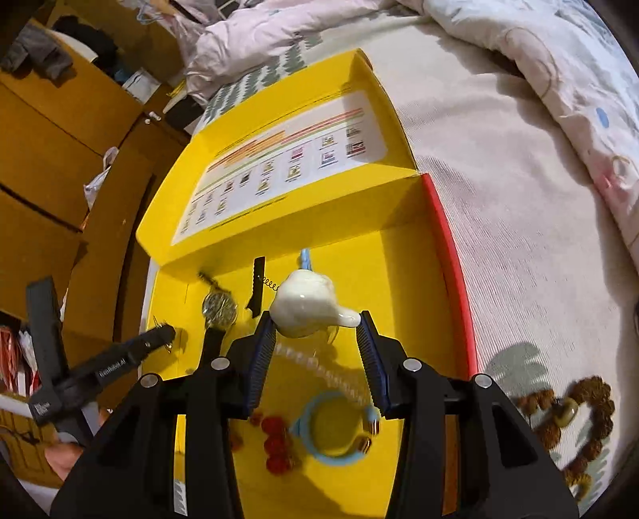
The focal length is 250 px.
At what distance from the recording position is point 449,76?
221mm

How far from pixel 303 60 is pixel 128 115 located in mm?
1184

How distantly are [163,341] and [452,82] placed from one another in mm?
433

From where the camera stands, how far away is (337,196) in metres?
0.18

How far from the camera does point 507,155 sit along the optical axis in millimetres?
164

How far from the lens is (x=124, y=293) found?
762 mm

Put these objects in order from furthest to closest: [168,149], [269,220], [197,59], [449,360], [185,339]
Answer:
[168,149] → [197,59] → [185,339] → [269,220] → [449,360]

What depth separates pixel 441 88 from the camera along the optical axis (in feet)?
0.70

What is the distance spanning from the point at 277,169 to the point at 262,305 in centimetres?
13.8

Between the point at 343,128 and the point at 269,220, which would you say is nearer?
the point at 269,220

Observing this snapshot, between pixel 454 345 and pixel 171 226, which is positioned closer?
pixel 454 345

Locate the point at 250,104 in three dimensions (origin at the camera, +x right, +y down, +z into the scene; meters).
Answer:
(-0.108, -0.252, 0.342)

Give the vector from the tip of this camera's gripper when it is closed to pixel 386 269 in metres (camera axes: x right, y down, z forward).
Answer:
(0.055, -0.026, 0.060)

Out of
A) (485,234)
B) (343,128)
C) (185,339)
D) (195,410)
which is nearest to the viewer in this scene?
(195,410)

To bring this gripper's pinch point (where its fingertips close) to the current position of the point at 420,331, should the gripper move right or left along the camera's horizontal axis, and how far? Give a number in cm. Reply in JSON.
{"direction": "right", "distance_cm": 7.2}

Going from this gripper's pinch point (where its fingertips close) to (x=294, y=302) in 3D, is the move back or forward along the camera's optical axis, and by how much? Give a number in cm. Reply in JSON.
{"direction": "back", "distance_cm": 2.8}

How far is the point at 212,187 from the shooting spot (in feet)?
1.01

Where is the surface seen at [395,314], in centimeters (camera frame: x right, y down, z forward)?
(5.8, 4.2, 17.1)

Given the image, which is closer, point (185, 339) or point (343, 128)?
point (343, 128)

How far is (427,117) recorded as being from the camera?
0.706ft

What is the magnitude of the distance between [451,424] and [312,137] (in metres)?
0.29

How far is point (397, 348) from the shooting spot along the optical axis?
0.09 metres

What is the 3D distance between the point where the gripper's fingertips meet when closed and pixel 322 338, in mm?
66

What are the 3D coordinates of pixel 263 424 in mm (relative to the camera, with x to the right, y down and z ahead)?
(-42, 136, 163)

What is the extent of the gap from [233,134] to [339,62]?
21.4cm

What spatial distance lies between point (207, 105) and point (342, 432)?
2.813 feet

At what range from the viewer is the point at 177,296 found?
30.0 centimetres
